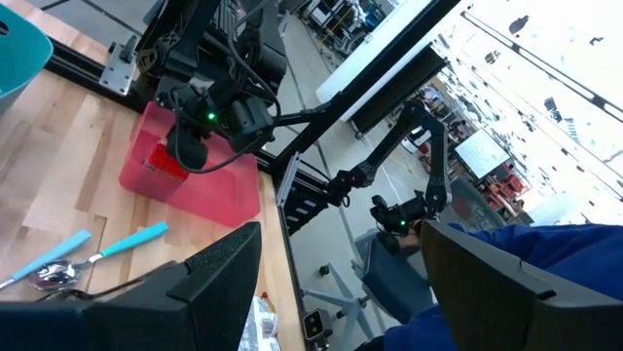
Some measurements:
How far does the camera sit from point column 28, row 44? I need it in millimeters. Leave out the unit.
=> 445
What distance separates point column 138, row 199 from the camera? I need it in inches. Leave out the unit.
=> 20.7
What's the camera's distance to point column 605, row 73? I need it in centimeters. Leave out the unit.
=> 353.0
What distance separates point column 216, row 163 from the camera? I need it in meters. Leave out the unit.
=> 0.725
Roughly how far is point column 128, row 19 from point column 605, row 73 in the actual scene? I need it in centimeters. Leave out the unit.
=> 489.3
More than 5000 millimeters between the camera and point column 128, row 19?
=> Nope
